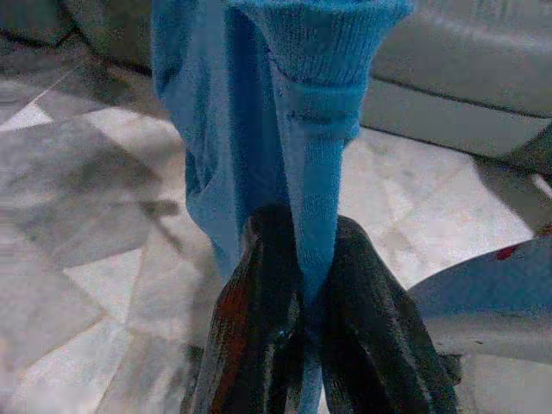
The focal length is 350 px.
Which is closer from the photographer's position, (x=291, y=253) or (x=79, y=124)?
(x=291, y=253)

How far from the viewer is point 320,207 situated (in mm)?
61

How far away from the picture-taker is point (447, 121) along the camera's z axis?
3.035 ft

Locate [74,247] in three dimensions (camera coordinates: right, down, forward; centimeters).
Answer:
(-44.9, 9.0, 76.5)

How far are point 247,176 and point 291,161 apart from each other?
4.2 centimetres

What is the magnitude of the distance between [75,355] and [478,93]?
1.058 m

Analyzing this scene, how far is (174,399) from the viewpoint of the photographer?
0.637m

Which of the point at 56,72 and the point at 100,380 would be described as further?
the point at 56,72

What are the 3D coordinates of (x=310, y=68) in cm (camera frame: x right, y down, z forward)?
(0.5, -2.2, 5.6)

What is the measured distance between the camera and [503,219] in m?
0.944

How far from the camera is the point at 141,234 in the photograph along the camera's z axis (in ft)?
2.619

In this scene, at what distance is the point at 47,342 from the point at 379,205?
2.629 ft

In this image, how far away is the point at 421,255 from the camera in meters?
0.861

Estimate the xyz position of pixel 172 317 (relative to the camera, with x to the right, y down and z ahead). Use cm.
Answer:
(-21.6, 22.8, 71.1)

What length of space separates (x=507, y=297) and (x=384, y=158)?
2.572 feet

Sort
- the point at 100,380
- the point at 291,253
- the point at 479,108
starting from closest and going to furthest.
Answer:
1. the point at 291,253
2. the point at 100,380
3. the point at 479,108

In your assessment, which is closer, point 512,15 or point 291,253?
point 291,253

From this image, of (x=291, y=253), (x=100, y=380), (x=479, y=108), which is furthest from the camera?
(x=479, y=108)

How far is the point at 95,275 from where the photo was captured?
0.738m

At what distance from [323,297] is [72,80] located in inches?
46.31

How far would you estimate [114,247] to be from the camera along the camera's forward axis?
30.50 inches

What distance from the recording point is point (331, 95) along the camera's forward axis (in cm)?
5.6

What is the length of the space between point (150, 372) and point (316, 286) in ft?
2.315
